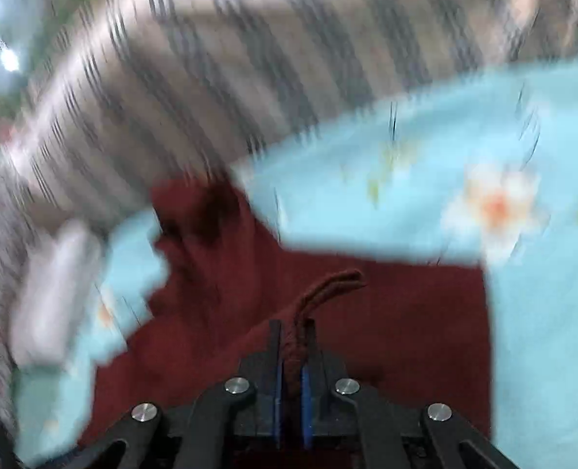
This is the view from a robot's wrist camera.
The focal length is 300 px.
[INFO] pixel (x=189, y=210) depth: 0.375 m
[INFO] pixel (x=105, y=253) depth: 0.586 m
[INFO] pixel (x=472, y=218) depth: 0.227 m
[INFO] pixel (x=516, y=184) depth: 0.215 m
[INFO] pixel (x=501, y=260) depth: 0.191 m
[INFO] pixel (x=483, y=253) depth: 0.205 m
